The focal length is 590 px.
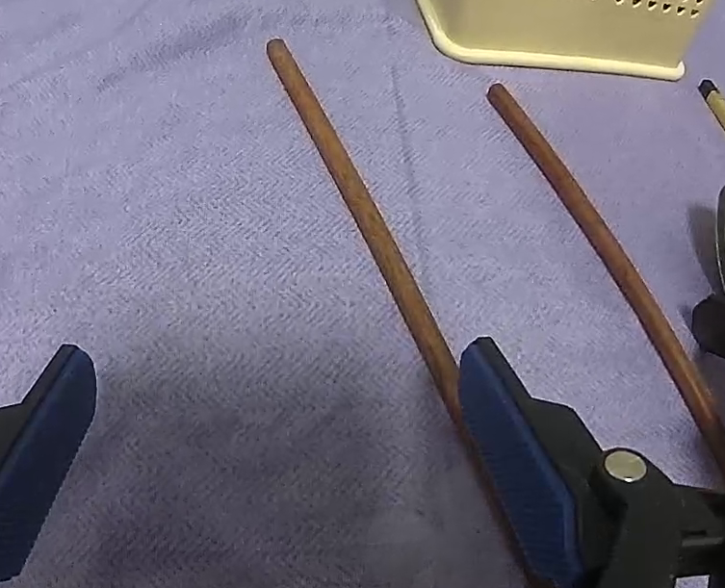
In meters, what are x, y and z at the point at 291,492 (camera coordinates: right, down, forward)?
(-0.015, 0.047, 0.132)

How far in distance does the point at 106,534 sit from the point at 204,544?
0.023 metres

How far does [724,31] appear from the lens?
28.8 cm

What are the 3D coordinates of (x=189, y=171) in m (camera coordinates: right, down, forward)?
(-0.054, -0.038, 0.176)

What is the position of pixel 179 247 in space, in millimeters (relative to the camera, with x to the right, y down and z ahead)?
(-51, -12, 161)

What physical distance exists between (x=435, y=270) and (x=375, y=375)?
0.124 feet

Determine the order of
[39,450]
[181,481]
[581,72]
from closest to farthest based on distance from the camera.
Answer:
1. [39,450]
2. [181,481]
3. [581,72]

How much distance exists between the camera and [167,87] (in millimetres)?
194

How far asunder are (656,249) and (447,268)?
8.0 cm

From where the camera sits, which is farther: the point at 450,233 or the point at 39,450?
the point at 450,233

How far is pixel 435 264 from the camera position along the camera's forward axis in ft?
0.562

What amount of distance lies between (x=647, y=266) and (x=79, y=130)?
198mm

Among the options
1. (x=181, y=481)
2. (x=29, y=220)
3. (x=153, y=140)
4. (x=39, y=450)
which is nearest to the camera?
(x=39, y=450)

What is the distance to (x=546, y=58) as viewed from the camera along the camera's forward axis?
0.754 feet

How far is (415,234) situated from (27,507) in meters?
0.131

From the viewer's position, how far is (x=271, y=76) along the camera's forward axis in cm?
20.4

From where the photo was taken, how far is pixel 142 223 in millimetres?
163

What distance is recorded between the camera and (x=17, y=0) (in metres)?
0.214

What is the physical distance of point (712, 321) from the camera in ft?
0.530

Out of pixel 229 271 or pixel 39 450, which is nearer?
pixel 39 450

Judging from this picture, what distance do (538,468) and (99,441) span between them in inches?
3.93

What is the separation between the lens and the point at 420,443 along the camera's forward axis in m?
0.143
